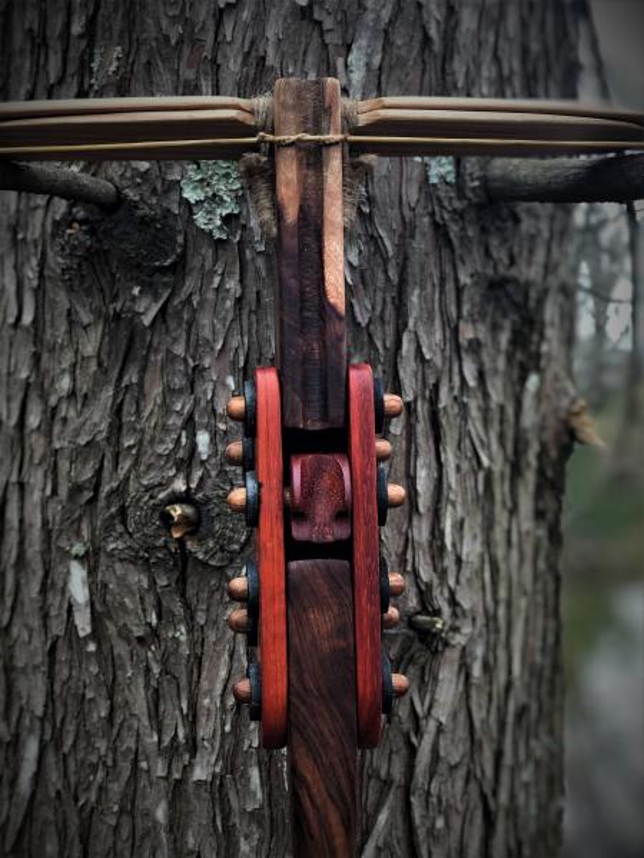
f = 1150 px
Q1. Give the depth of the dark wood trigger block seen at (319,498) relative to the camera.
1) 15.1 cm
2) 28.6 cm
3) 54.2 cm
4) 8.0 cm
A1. 3

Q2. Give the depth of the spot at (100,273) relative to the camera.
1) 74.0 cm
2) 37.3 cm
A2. 1

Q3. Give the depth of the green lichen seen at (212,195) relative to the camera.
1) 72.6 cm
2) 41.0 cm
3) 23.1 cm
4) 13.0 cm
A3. 1

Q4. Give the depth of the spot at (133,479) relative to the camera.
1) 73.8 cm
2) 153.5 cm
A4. 1

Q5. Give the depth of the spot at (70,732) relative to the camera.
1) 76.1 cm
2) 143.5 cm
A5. 1

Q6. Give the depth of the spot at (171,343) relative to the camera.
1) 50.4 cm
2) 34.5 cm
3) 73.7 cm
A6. 3

